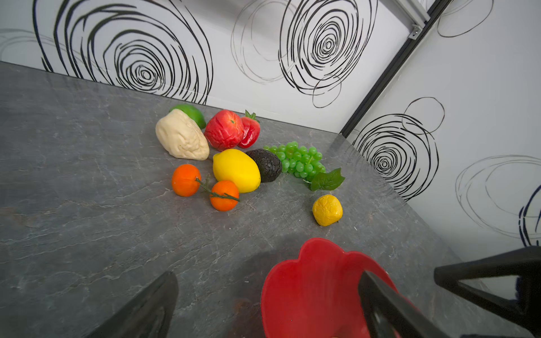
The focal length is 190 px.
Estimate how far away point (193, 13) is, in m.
0.410
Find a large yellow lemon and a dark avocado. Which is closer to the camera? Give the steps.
Large yellow lemon: at (235, 168), depth ≈ 29.9 cm
Dark avocado: at (267, 161), depth ≈ 34.6 cm
Depths: 29.9 < 34.6
Answer: large yellow lemon
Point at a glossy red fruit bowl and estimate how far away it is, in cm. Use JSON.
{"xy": [310, 299], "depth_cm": 25.1}
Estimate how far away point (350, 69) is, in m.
0.666
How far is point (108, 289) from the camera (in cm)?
18.1
